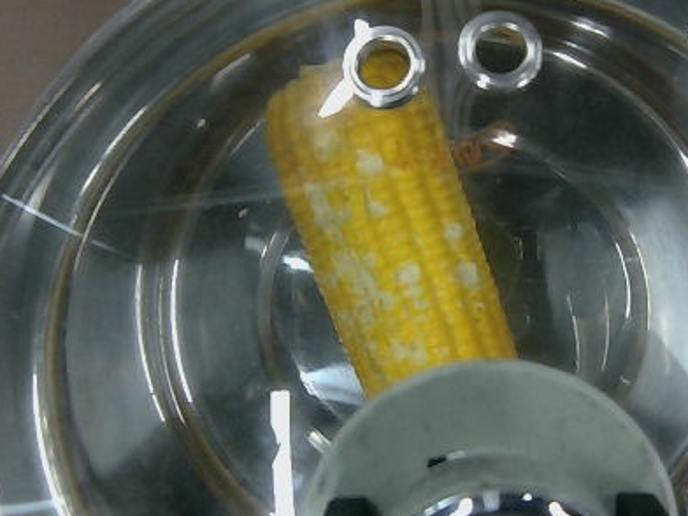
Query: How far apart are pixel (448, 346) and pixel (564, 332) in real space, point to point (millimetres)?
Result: approx 71 mm
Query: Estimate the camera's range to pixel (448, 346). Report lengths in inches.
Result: Roughly 8.9 in from the viewpoint.
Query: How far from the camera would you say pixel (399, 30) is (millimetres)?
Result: It's roughly 194 mm from the lens.
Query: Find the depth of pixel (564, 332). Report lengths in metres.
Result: 0.278 m.
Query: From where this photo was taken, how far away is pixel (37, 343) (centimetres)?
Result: I'd say 20.1 cm.
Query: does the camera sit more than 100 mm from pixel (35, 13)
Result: yes
